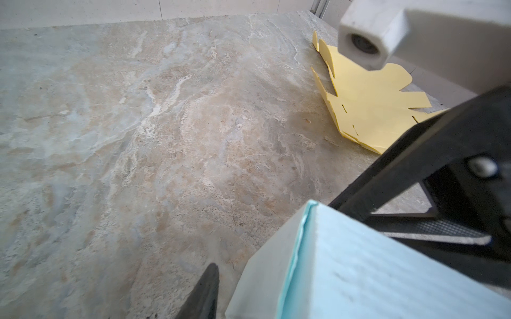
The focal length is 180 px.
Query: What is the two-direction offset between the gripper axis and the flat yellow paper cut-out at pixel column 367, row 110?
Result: The sideways and vertical offset from the gripper's axis to the flat yellow paper cut-out at pixel column 367, row 110 is 20.9 cm to the right and 3.6 cm up.
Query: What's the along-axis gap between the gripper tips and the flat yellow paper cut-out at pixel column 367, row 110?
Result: The approach depth from the fingertips to the flat yellow paper cut-out at pixel column 367, row 110 is about 24.8 cm.
